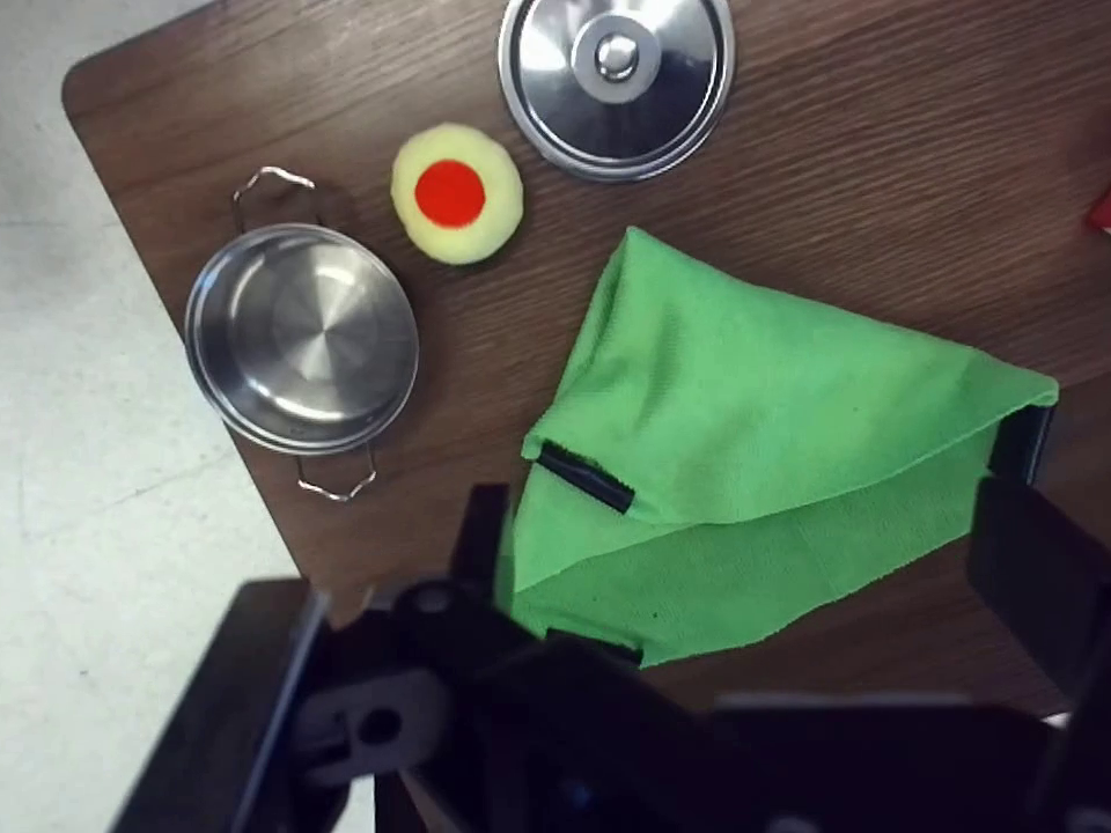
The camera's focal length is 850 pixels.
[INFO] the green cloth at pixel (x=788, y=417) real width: 19.0 centimeters
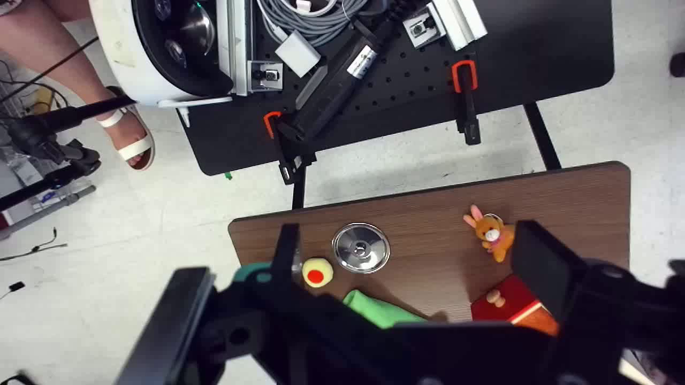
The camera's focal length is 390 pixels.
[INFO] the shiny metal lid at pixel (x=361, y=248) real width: 9.7 centimeters
